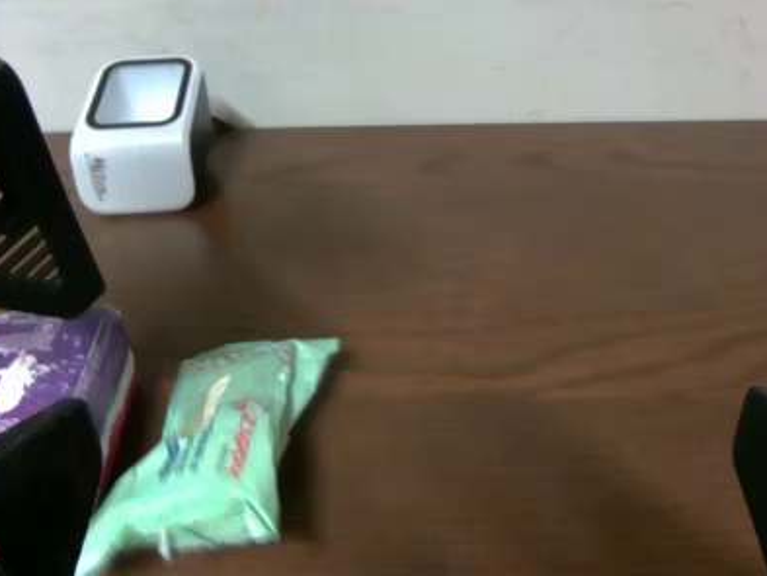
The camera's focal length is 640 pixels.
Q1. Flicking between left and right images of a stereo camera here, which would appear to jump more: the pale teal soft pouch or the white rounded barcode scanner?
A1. the pale teal soft pouch

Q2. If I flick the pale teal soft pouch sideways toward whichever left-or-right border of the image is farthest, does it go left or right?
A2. right

